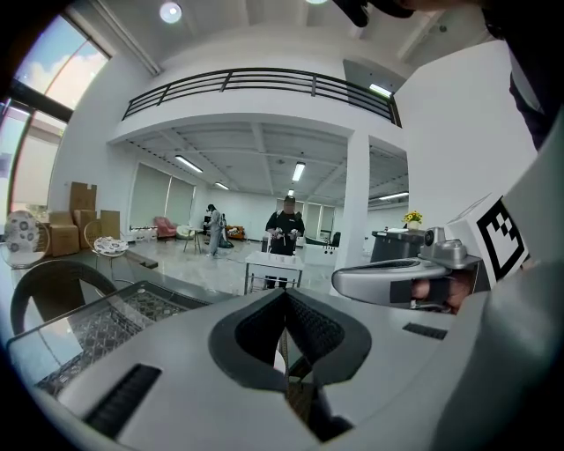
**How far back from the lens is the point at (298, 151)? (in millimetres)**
2381mm

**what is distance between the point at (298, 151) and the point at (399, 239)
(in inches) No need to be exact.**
90in

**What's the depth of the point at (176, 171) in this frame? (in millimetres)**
3636mm

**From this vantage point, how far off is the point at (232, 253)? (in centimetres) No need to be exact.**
357cm

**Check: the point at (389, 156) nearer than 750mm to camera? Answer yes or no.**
No

